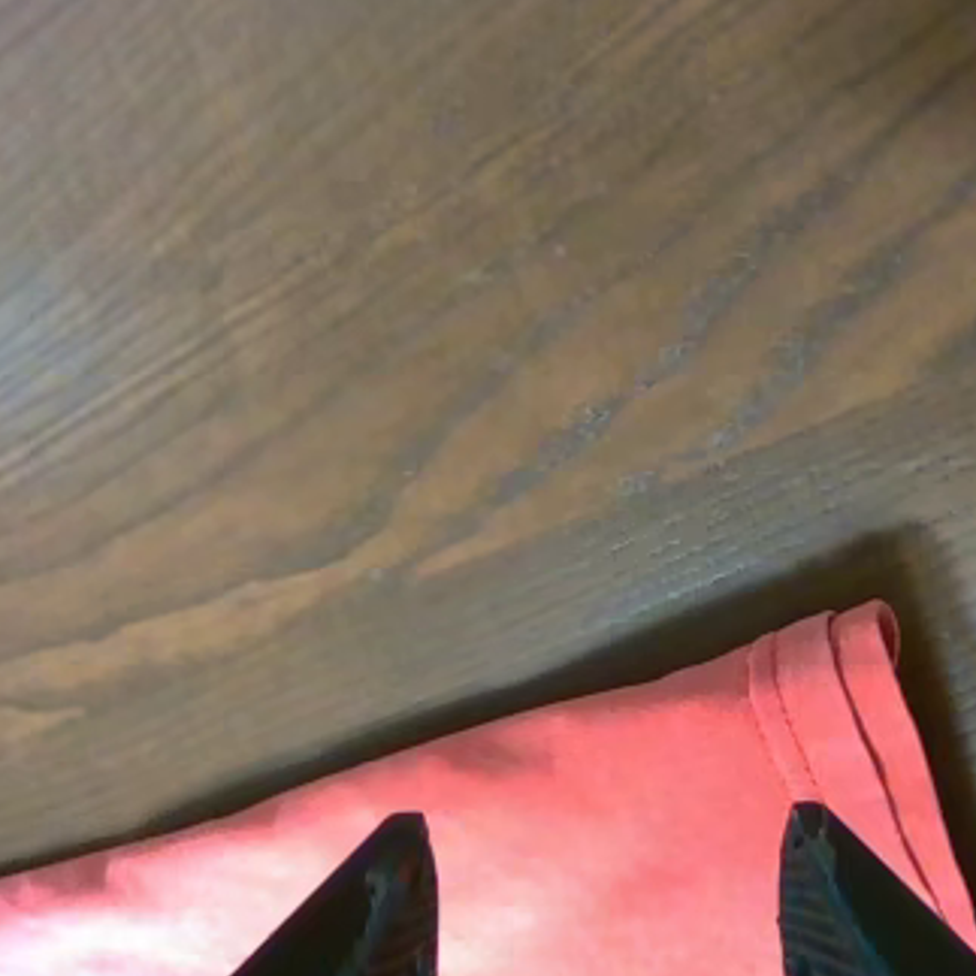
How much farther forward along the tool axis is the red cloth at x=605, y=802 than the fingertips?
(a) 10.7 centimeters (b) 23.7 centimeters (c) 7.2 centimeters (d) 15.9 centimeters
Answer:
(a) 10.7 centimeters
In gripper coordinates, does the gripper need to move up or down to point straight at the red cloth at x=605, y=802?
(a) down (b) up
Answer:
(a) down
